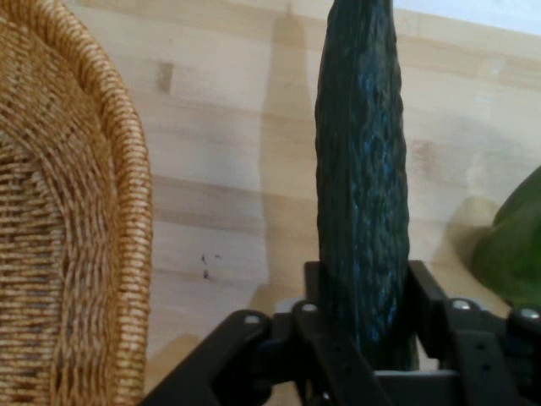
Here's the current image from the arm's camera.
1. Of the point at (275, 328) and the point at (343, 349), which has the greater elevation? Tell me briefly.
Of the point at (275, 328) and the point at (343, 349), the point at (343, 349) is higher.
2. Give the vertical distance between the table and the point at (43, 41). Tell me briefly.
Measured up from the table, the point at (43, 41) is at 5.5 cm.
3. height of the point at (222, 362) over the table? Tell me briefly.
The point at (222, 362) is 12.6 cm above the table.
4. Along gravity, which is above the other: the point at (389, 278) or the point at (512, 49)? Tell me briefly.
Of the point at (389, 278) and the point at (512, 49), the point at (389, 278) is higher.
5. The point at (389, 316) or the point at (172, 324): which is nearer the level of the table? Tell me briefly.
Of the point at (389, 316) and the point at (172, 324), the point at (172, 324) is lower.
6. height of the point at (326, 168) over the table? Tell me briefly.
Relative to the table, the height of the point at (326, 168) is 9.5 cm.
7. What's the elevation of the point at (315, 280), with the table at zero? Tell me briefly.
Measured up from the table, the point at (315, 280) is at 8.8 cm.
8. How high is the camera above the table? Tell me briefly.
The camera is 24.4 cm above the table.
